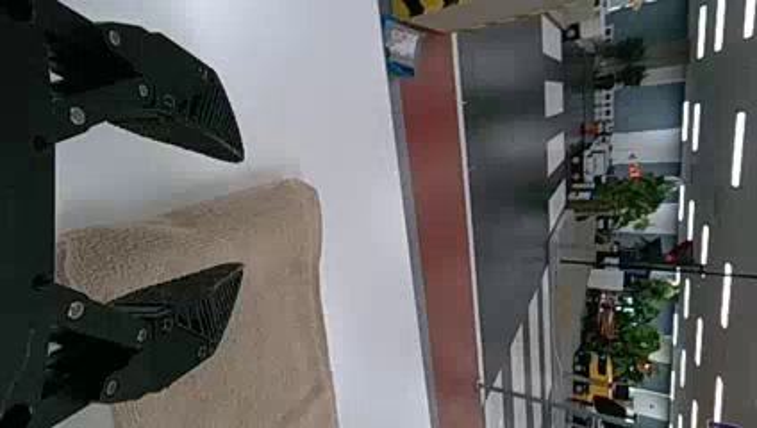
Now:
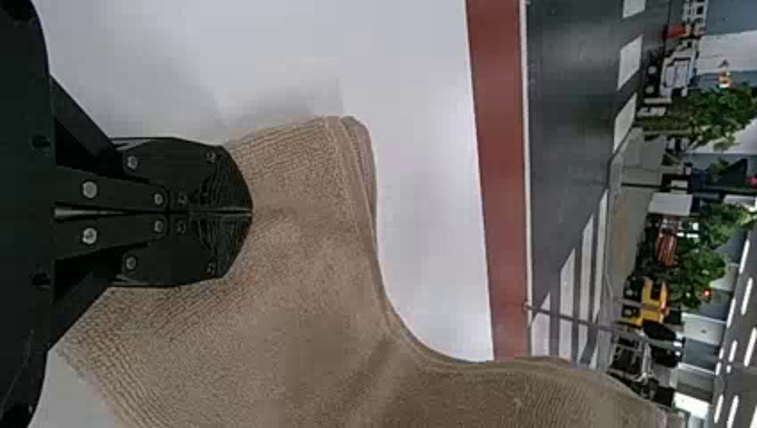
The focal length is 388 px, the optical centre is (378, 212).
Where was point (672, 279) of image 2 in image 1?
[615, 352]
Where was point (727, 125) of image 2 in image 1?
[641, 208]
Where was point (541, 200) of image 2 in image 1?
[487, 277]
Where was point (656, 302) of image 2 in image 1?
[603, 377]
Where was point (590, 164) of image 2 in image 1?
[530, 243]
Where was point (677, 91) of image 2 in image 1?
[598, 178]
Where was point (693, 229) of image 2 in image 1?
[628, 303]
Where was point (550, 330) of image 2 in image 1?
[504, 410]
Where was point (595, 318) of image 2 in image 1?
[547, 395]
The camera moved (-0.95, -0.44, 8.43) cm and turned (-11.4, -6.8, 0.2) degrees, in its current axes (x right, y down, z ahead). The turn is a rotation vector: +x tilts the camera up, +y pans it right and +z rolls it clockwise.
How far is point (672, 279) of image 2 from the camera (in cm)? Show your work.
Match in image 1: (615, 352)
Lens distortion: small
With the camera's turn undone = (615, 352) rotated by (11.4, 6.8, -0.2) degrees = (669, 276)
Parallax in x = 669 - 672 = -3 px, too small to triangulate
Depth by eye ≈ 896.4 cm
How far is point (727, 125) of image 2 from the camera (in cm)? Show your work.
Match in image 1: (641, 208)
Lens distortion: small
With the camera's turn undone = (641, 208) rotated by (11.4, 6.8, -0.2) degrees = (722, 124)
Parallax in x = 722 - 727 = -5 px, too small to triangulate
Depth by eye ≈ 685.3 cm
